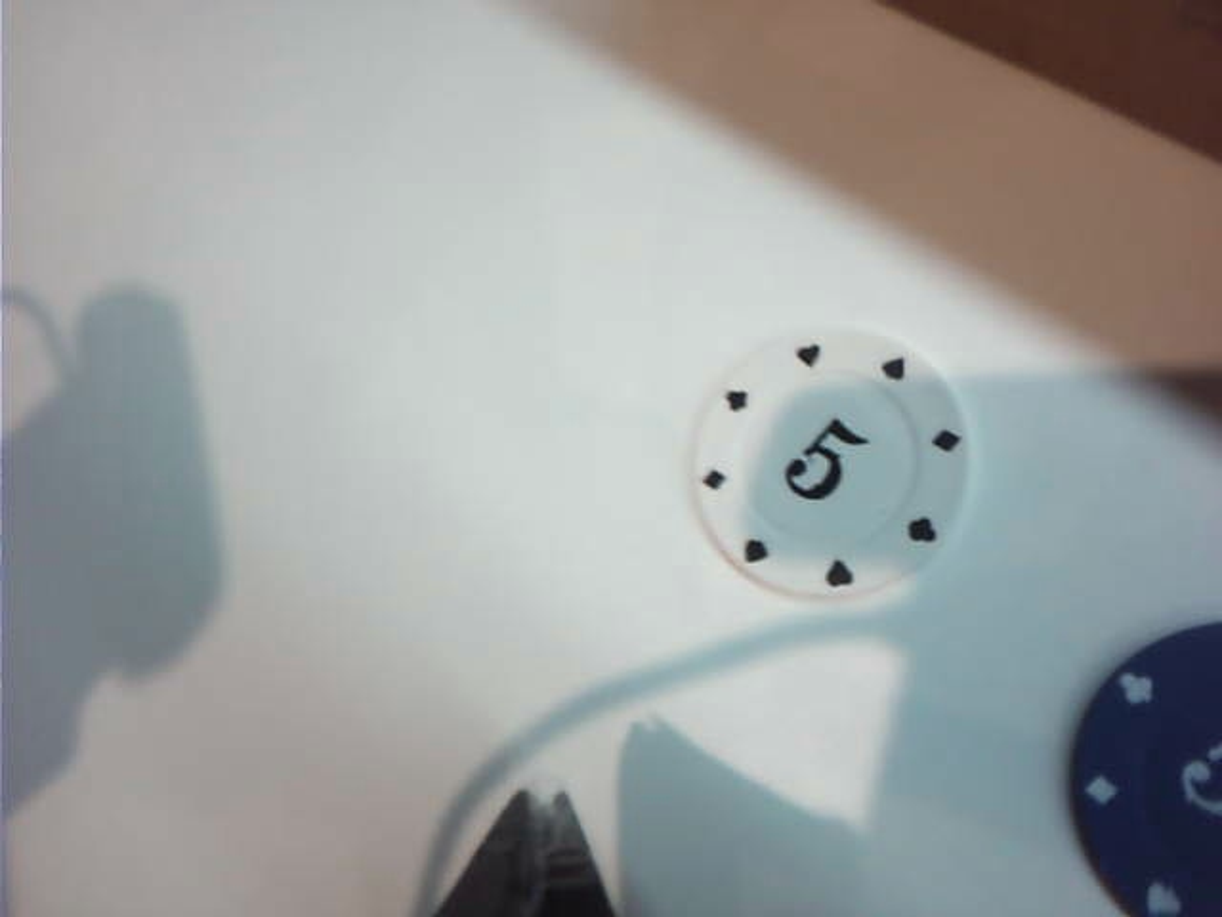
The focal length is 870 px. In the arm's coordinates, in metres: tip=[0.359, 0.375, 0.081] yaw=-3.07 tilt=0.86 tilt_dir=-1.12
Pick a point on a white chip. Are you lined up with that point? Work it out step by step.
White chip: at (825, 465)
Where the gripper would land if lowered vertically: (656, 762)
Error right in the picture: about 0.026 m
Error up in the picture: about 0.042 m
Picture right, in the arm's axes = (cos(yaw), sin(yaw)) = (cos(-3.07), sin(-3.07)) = (-0.997, -0.072)
Picture up, in the arm's axes = (-sin(yaw), cos(yaw)) = (0.072, -0.997)
Move = error right * picture right + error up * picture up = 0.026 * (-0.997, -0.072) + 0.042 * (0.072, -0.997) = (-0.023, -0.044) m
New position = tip + move = (0.359, 0.375) + (-0.023, -0.044) = (0.336, 0.331) m
Length of the move = sqrt((-0.023)^2 + (-0.044)^2) = 0.050 m
Lined up (within 0.02 m)? 0.050 >= 0.02, so no
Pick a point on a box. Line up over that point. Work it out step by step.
Box: at (993, 155)
Where the gripper would land if lowered vertically: (656, 762)
Error right in the picture: about 0.051 m
Error up in the picture: about 0.086 m
Picture right, in the arm's axes = (cos(yaw), sin(yaw)) = (cos(-3.07), sin(-3.07)) = (-0.997, -0.072)
Picture up, in the arm's axes = (-sin(yaw), cos(yaw)) = (0.072, -0.997)
Move = error right * picture right + error up * picture up = 0.051 * (-0.997, -0.072) + 0.086 * (0.072, -0.997) = (-0.045, -0.089) m
New position = tip + move = (0.359, 0.375) + (-0.045, -0.089) = (0.314, 0.286) m
Length of the move = sqrt((-0.045)^2 + (-0.089)^2) = 0.100 m
Lined up before the move (within 0.02 m)? 0.100 >= 0.02, so no
